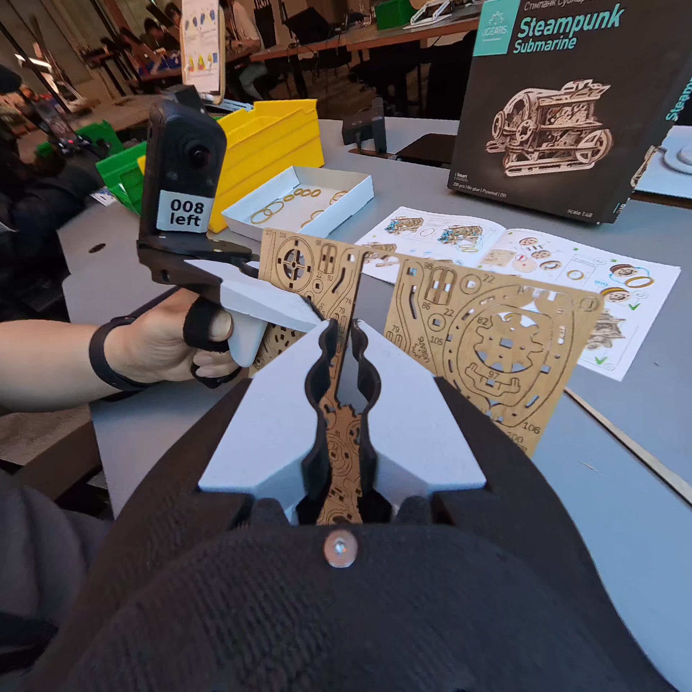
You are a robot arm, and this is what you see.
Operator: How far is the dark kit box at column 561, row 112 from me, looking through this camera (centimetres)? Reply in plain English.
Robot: In camera coordinates, the dark kit box at column 561, row 112 has a depth of 28.3 centimetres.
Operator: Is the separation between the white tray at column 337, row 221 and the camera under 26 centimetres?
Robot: No
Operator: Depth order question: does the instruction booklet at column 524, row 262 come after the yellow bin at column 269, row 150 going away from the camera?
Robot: No
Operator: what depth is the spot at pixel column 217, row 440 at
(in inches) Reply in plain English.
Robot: The distance between the lens and the spot at pixel column 217, row 440 is 2.9 inches.
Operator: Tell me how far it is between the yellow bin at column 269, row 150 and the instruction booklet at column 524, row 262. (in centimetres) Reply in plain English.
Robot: The distance separating the yellow bin at column 269, row 150 and the instruction booklet at column 524, row 262 is roughly 44.6 centimetres.
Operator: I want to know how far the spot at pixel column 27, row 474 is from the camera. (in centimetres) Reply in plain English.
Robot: The range from the camera to the spot at pixel column 27, row 474 is 40.4 centimetres.
